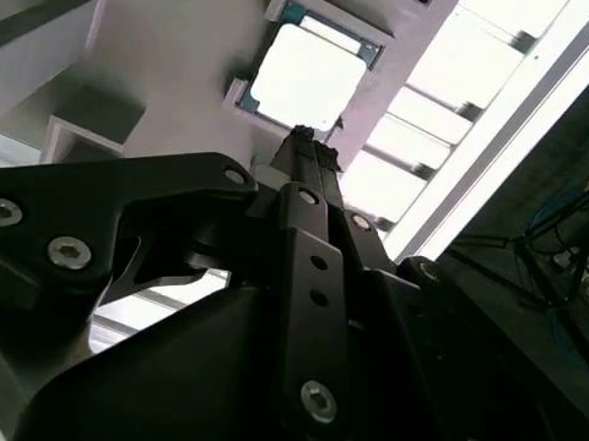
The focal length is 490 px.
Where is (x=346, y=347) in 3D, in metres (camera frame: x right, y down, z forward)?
(0.008, 0.020, 0.077)

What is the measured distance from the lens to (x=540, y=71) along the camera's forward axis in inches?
9.39

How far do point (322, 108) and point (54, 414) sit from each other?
0.19m

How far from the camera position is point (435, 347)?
0.285 feet

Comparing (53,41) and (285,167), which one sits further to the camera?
(53,41)

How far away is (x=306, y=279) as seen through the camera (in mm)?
87

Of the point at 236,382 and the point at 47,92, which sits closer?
the point at 236,382

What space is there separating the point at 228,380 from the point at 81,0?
18.9 centimetres

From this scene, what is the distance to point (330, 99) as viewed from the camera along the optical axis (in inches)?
8.77

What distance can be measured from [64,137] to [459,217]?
0.22 m

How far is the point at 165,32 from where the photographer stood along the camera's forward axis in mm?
219

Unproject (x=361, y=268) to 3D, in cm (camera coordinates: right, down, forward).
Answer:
(1.4, 1.0, 10.7)

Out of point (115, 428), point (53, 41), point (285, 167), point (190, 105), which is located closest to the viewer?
point (115, 428)

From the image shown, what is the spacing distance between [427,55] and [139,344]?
0.21m

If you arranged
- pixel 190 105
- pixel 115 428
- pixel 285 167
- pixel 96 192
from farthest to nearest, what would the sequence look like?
pixel 190 105 > pixel 285 167 > pixel 96 192 > pixel 115 428

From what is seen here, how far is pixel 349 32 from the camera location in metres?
0.21

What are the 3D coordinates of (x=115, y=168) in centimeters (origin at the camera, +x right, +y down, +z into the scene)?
(-3.6, -1.0, 9.5)

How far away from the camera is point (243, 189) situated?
0.364ft

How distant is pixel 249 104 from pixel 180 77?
0.04 metres

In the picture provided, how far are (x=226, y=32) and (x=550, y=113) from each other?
0.17 metres

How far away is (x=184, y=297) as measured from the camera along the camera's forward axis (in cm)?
32.3

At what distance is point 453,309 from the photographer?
10.8 centimetres

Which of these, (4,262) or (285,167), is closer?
(4,262)
